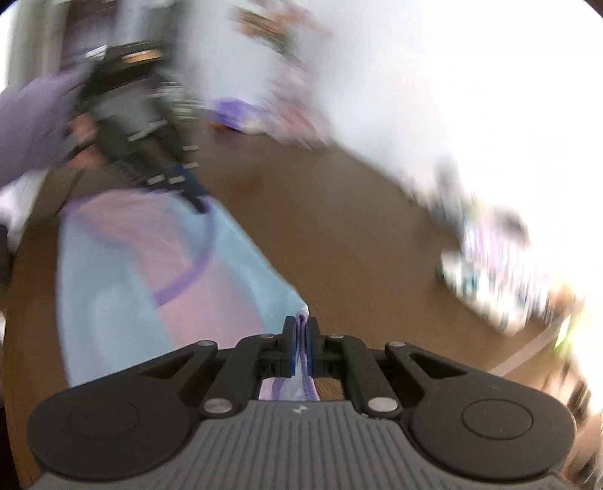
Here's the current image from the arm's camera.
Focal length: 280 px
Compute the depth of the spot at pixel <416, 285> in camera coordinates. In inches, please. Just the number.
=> 13.2
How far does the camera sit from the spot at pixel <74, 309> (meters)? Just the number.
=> 0.189
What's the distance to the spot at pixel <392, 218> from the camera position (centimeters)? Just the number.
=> 46.5
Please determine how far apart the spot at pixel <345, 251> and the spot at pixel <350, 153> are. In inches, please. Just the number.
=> 18.1
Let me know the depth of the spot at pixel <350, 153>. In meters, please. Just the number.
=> 0.716
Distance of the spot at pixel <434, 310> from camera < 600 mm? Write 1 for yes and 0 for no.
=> 1
